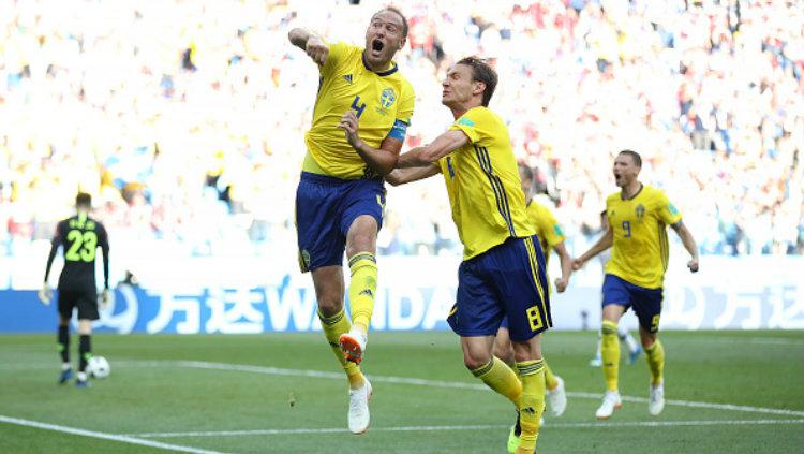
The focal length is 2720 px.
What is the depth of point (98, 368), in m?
29.266
